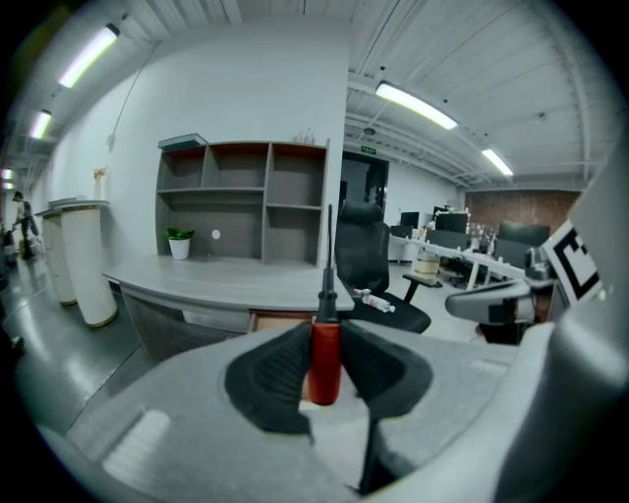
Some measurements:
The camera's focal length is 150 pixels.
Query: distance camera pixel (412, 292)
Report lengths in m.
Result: about 0.887 m
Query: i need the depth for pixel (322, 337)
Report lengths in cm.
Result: about 10.3 cm
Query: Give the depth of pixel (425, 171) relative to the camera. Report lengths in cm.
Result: about 309.1 cm
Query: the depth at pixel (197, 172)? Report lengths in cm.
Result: about 60.4 cm
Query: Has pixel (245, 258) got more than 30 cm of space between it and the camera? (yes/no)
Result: yes
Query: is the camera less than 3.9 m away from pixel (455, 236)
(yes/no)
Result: yes
